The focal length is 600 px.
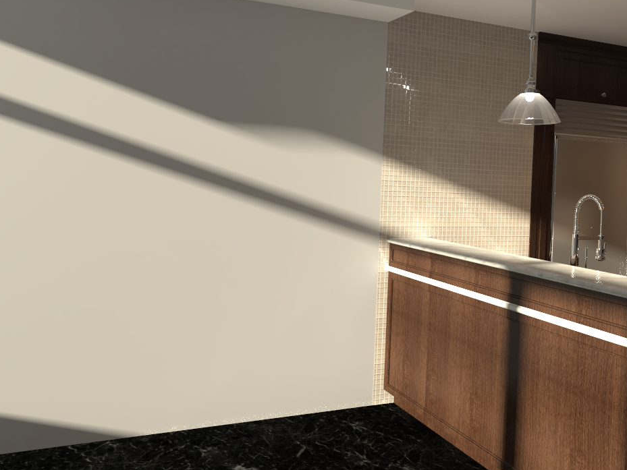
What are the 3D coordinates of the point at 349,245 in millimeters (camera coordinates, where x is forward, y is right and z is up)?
(3801, 232, -66)

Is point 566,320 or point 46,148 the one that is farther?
point 46,148

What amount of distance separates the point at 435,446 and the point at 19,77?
9.71 feet

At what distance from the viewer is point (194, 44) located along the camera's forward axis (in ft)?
10.8

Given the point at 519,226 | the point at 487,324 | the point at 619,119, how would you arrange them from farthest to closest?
the point at 619,119
the point at 519,226
the point at 487,324

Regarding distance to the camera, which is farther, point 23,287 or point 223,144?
point 223,144

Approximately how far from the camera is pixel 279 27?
3.47m

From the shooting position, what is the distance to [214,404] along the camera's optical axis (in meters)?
3.56

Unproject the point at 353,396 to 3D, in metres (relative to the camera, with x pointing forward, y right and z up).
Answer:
(3.92, 0.26, -1.03)

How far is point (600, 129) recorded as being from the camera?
457 centimetres

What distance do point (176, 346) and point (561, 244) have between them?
289 cm

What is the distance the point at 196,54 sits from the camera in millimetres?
3296

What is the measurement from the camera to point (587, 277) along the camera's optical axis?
2.54m

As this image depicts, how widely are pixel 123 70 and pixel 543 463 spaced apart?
282 centimetres

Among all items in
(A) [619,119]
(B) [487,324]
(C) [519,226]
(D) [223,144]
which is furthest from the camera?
(A) [619,119]

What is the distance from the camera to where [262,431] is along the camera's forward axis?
3534 millimetres

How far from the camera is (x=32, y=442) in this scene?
3201mm

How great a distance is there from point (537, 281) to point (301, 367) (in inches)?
64.0

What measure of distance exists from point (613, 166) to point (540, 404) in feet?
8.75

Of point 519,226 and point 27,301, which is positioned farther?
point 519,226

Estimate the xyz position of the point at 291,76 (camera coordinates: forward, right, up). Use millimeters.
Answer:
(3529, -130, 956)

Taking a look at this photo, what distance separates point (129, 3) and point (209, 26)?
0.44 metres

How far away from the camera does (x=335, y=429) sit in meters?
3.59
